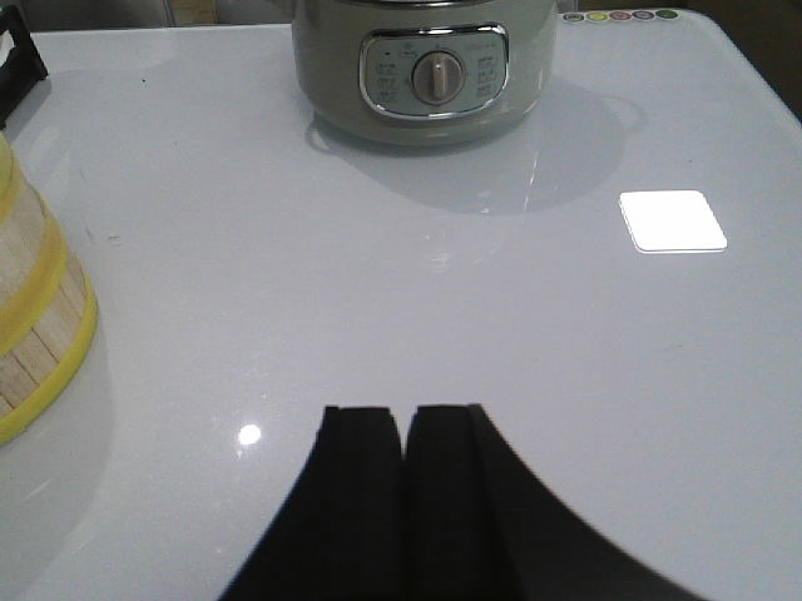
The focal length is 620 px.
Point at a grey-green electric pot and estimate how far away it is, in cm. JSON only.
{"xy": [399, 71], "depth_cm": 49.3}
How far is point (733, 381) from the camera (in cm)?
38.8
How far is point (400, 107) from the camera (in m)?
0.511
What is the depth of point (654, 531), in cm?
32.5
